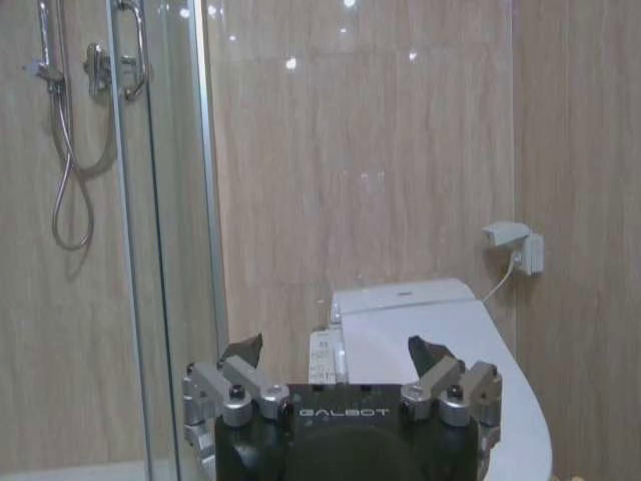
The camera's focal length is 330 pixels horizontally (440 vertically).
1. Distance of the spot at (471, 155) from the lens (cm)? Just the number.
108.5
2. I need to know: is the lid at (423, 323) nearer the camera than the spot at (242, 45) is?
yes
3. Is the spot at (30, 311) located more distant from the camera compared to the spot at (118, 55)?
yes
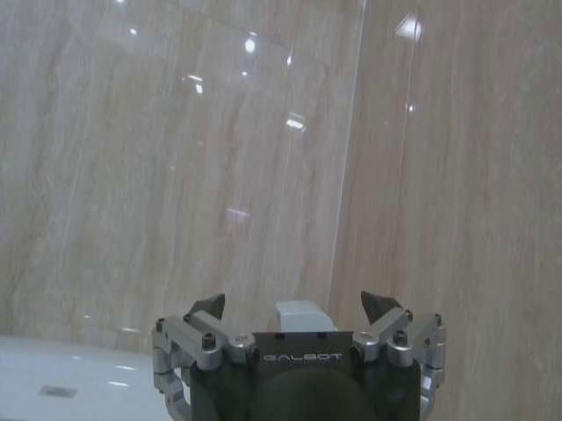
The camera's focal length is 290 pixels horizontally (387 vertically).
4. Distance of the spot at (199, 233) from the lens (cm)? Just the number.
63.7
5. I need to know: is the small white wall box at (303, 315) nearer the camera than the spot at (218, 30) is?
yes
6. Is the spot at (420, 111) located more distant from the camera compared to the spot at (27, 246)?
no
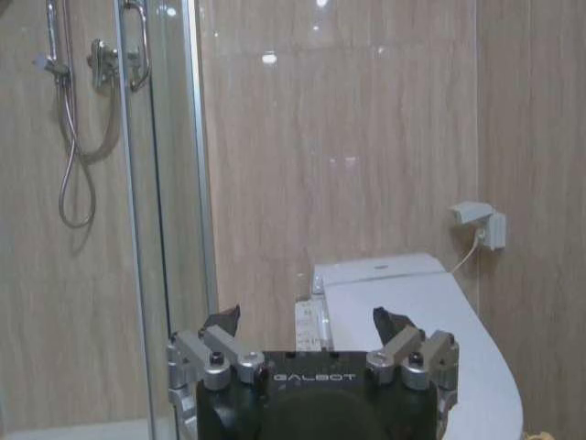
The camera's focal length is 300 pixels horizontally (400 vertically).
7. Distance of the spot at (482, 280) from the lens (cm)? Just the number.
111.9
8. Is the spot at (162, 286) located more distant from the camera compared to the spot at (341, 248)?
no
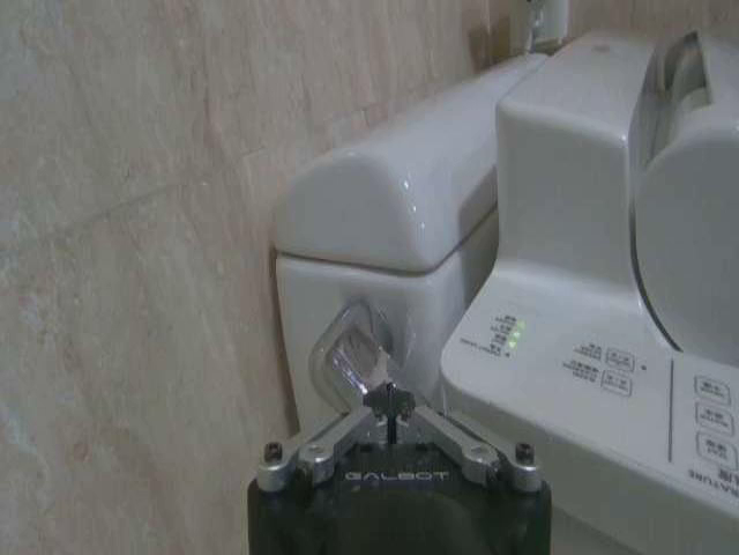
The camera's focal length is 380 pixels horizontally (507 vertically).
9. Distance of the chrome flush lever at (352, 356) from the lens (cm)? Just the number.
20.3
10. Is the spot at (230, 306) located more distant from the camera compared to the spot at (35, 512)?
yes
